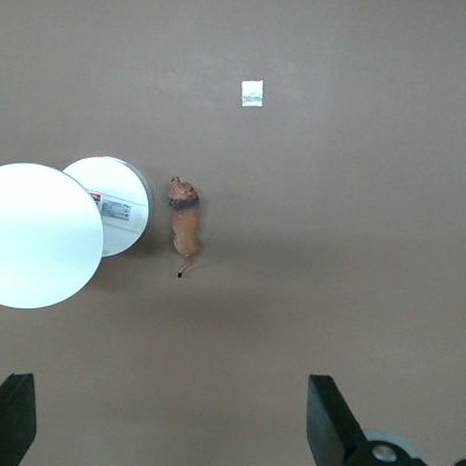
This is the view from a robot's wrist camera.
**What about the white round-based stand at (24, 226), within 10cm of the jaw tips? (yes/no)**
No

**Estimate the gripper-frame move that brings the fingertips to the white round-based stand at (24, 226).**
12.7cm left, then 3.3cm up, then 19.6cm forward

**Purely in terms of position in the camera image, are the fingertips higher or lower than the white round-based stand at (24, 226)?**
Lower

